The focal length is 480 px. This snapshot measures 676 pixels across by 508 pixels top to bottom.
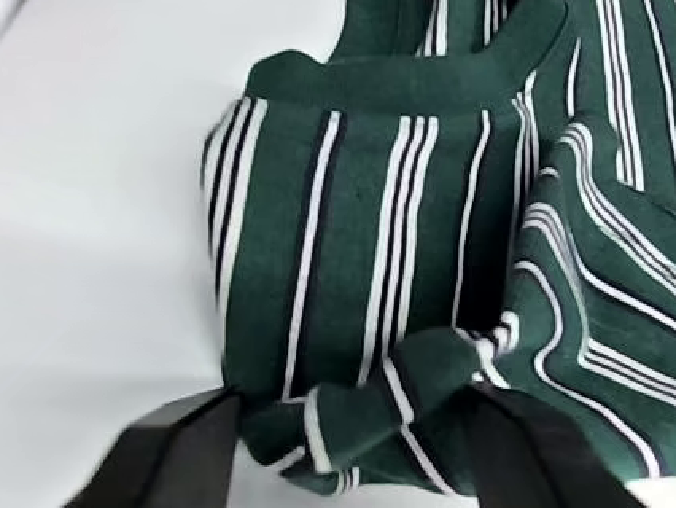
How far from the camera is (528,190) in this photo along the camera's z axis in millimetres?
132

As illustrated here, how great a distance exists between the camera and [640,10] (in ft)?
0.656

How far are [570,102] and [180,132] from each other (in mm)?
124

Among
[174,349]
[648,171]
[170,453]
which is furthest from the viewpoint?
[648,171]

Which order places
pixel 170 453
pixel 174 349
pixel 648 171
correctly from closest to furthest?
pixel 170 453 < pixel 174 349 < pixel 648 171

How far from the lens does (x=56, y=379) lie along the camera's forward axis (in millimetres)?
112

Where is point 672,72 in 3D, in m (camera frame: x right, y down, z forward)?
(0.125, -0.067, 0.188)

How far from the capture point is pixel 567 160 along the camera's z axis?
0.458ft

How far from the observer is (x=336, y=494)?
0.342 feet

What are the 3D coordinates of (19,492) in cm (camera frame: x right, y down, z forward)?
(-6.9, 5.1, 10.1)

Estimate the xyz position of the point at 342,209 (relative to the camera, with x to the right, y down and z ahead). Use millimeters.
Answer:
(1, -11, 131)

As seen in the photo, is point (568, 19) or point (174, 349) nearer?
point (174, 349)

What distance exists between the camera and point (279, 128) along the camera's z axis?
0.460ft

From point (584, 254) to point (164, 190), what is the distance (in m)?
0.114

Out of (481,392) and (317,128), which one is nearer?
(481,392)

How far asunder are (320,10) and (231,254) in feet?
0.318

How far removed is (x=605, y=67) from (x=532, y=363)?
12.6cm

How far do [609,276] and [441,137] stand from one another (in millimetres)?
61

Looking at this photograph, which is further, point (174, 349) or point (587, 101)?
point (587, 101)

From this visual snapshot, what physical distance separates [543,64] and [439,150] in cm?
6.0

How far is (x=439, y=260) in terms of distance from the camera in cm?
12.3

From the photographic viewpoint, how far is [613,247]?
5.27 inches

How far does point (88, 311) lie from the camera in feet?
0.394
